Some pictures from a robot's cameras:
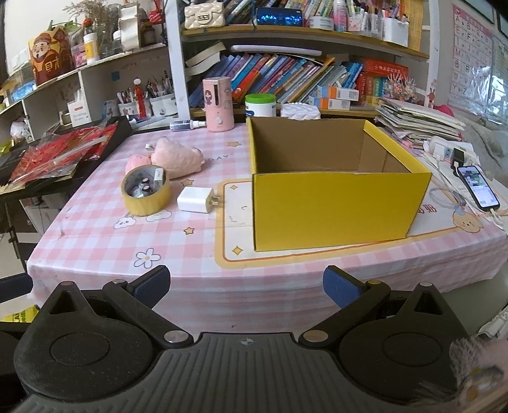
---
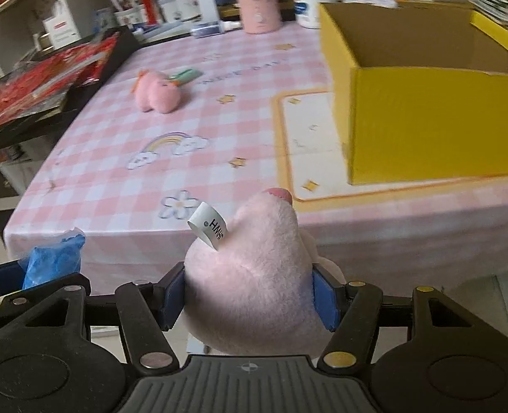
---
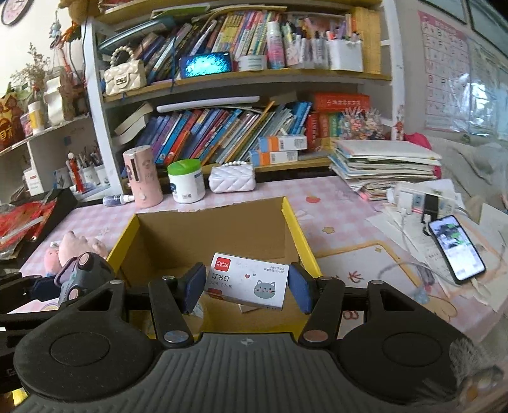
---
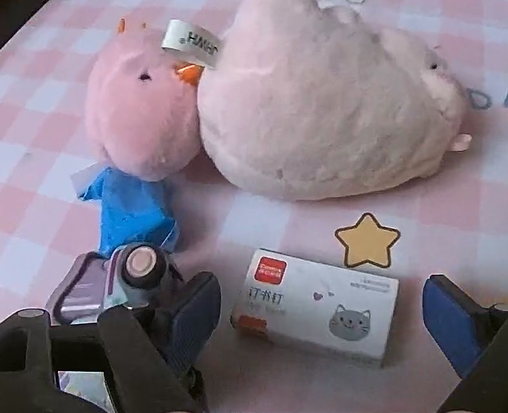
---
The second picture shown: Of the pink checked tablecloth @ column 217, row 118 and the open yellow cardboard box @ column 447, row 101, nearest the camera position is the open yellow cardboard box.
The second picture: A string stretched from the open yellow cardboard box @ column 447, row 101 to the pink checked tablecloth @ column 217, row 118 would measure 11.1 inches.
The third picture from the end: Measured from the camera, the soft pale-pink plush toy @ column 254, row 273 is 4.4 inches away.
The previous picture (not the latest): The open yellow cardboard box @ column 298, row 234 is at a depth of 10.7 inches.
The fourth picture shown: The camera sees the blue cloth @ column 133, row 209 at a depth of 7.5 inches.
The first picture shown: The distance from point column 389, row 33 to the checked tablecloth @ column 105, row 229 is 38.9 inches.
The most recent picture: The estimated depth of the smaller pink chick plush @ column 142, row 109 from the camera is 7.0 inches.
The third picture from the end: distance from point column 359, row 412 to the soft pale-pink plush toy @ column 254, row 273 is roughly 2.8 inches
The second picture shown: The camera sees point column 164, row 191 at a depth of 12.6 inches.
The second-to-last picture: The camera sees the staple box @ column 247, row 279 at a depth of 5.5 inches.
